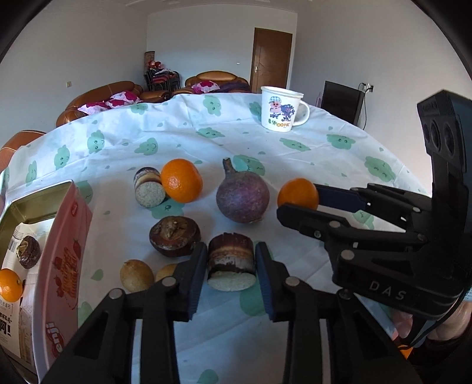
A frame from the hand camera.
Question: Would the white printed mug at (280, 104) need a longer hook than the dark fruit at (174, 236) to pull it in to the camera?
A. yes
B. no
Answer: A

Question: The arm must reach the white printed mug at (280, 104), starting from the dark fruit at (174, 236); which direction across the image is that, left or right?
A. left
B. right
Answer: B

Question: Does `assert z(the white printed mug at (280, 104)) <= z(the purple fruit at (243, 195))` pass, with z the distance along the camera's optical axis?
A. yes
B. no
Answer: B

